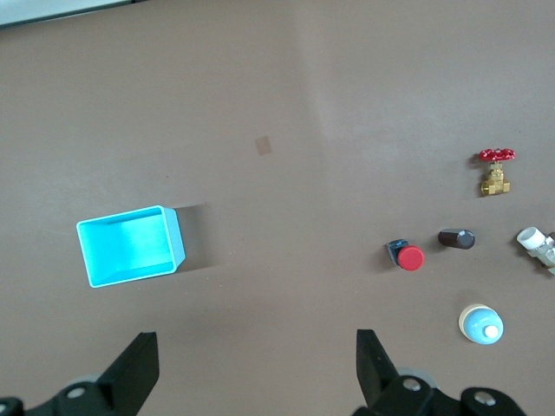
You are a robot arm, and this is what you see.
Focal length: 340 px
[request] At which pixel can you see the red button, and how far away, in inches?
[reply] 407,256, 19.7 inches
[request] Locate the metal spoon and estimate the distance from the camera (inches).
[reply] not in view
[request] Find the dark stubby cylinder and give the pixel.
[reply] 457,238
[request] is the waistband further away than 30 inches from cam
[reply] not visible
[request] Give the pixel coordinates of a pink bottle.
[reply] no pink bottle in view
